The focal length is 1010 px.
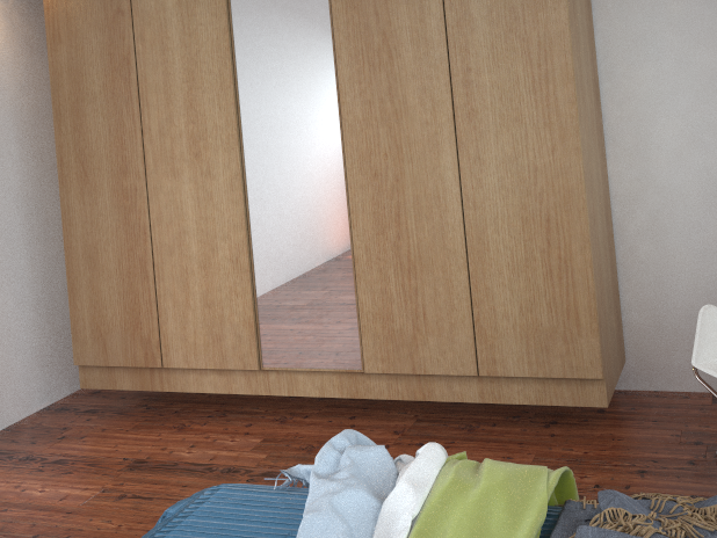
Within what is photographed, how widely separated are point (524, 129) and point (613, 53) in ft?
2.27

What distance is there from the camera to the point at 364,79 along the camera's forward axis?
371 centimetres

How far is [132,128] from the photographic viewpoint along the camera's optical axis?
13.5ft

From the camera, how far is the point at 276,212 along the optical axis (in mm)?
3967

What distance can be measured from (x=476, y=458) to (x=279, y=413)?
3.21 feet

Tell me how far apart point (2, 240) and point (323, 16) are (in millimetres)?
1743

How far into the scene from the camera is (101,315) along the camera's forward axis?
14.2ft

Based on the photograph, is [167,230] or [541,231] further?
[167,230]

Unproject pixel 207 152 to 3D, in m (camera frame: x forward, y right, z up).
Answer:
(4.01, -0.60, 0.46)

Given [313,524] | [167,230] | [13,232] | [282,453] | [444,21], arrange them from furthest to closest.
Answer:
1. [13,232]
2. [167,230]
3. [282,453]
4. [444,21]
5. [313,524]

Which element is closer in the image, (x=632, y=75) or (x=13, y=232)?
(x=632, y=75)

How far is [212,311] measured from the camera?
4.14 m

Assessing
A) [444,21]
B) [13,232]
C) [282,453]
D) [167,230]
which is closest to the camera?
[444,21]

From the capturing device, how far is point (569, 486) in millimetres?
2606

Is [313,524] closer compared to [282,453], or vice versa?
[313,524]

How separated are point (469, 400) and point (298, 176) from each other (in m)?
1.03

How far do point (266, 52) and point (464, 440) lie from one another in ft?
5.26

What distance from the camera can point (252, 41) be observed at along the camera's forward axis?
12.7 feet

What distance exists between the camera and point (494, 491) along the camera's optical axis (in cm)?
238

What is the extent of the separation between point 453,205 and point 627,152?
82cm

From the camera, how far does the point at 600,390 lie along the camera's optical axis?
12.1ft

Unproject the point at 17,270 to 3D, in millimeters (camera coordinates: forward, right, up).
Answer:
(4484, -1483, -4)

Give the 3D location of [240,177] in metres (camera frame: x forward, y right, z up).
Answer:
(3.98, -0.46, 0.35)
